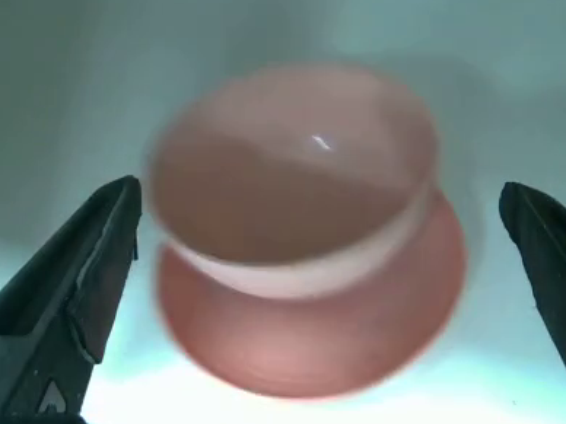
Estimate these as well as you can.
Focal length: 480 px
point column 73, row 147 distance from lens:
393 millimeters
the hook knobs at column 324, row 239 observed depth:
Not in frame
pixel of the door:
Door not visible
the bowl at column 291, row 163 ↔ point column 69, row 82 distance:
281 millimeters
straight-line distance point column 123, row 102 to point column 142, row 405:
274 millimeters
